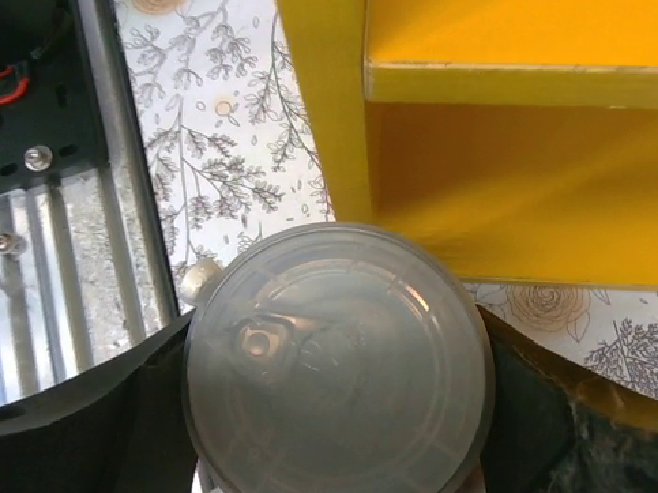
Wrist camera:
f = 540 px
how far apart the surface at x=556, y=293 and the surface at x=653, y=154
9.0 cm.
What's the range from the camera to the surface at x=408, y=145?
28.6 cm.
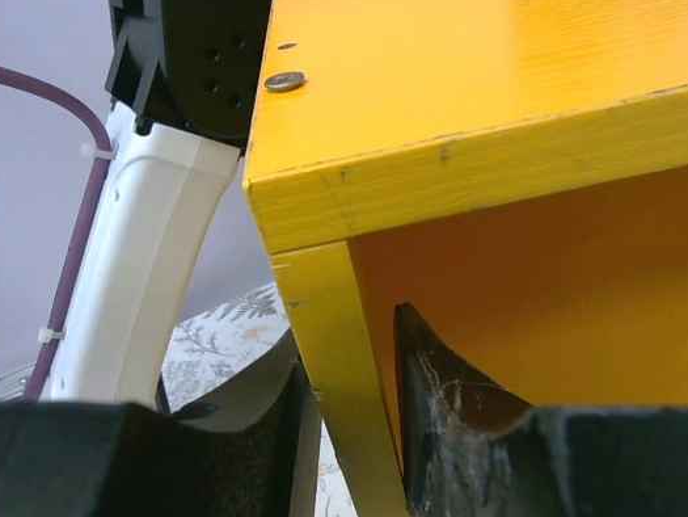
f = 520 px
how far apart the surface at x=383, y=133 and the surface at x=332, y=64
3.6 cm.
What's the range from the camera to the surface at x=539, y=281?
19.6 cm.
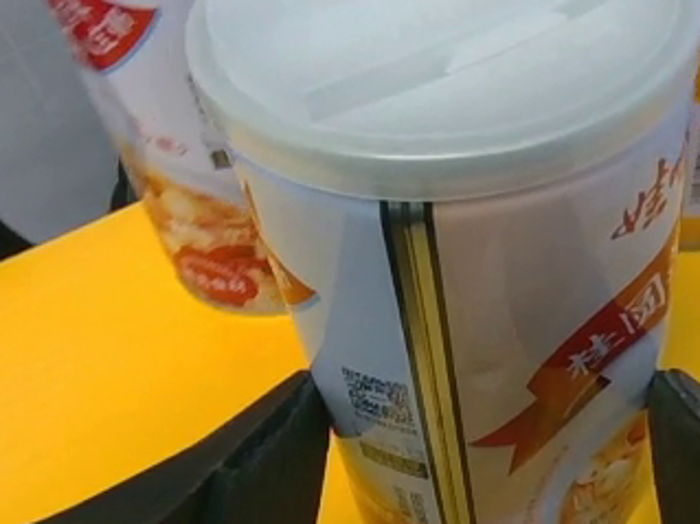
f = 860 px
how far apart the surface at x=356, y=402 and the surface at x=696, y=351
11.5 cm.
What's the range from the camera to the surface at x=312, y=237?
10.3 cm.
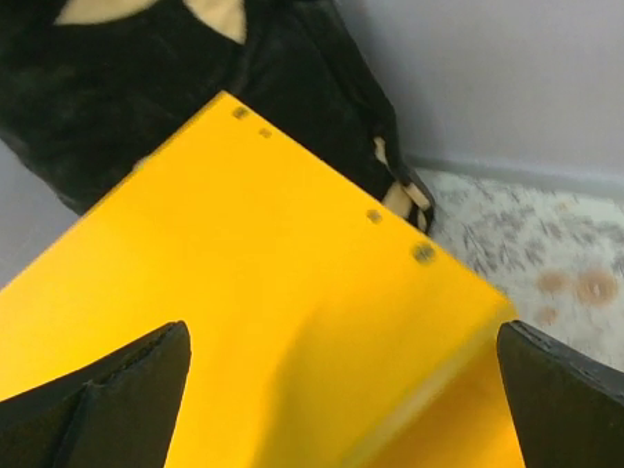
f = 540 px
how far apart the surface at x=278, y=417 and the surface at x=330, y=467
2.7 cm.
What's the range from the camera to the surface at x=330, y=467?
16.2 cm.
